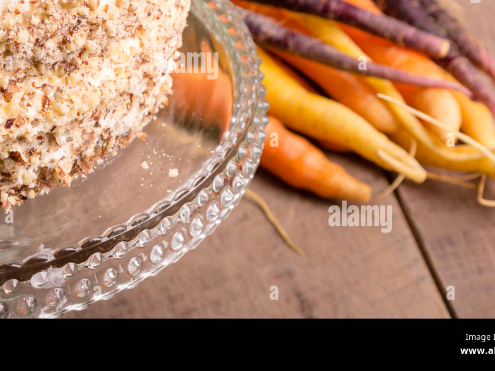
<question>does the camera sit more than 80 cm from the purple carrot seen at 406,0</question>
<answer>no</answer>
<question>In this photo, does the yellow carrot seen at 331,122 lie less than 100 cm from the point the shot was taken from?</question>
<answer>yes</answer>
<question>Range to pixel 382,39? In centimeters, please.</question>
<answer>52.7 cm</answer>
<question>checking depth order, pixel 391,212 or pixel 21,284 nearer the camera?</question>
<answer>pixel 21,284</answer>
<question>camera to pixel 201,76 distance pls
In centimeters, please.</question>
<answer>45.9 cm</answer>
